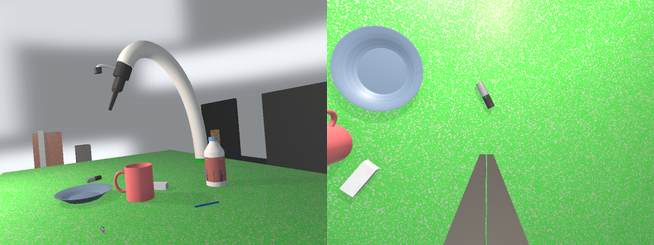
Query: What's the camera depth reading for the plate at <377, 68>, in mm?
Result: Maybe 399 mm.
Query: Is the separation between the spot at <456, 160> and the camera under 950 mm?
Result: yes
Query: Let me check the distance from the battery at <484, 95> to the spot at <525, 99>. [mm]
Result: I'd say 107 mm.
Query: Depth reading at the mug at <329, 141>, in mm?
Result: About 335 mm.
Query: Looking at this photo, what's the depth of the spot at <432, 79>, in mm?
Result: The depth is 421 mm.
